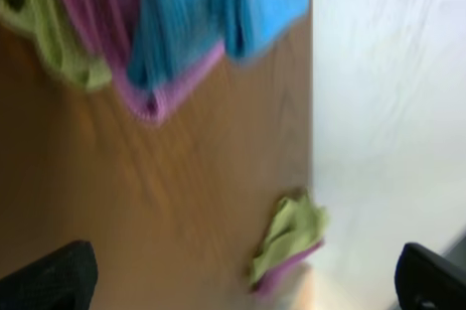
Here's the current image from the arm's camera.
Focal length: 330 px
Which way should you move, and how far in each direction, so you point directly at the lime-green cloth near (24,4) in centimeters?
Left: 9.0 centimetres, then up: 6.5 centimetres.

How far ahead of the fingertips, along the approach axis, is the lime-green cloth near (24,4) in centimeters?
7.4 centimetres.

